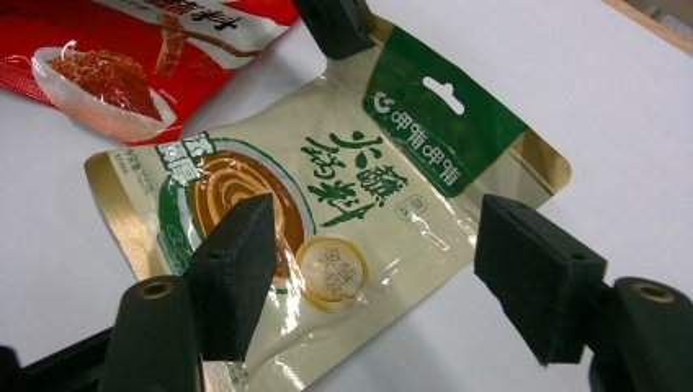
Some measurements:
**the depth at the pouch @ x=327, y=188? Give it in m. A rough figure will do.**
0.15 metres

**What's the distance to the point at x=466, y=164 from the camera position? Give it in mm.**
172 millimetres

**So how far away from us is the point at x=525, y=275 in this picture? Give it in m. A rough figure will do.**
0.08 metres

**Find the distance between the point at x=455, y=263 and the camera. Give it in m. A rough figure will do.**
0.16 metres

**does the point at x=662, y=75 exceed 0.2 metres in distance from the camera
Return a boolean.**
true

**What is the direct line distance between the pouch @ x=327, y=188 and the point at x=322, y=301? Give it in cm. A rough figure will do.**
5 centimetres

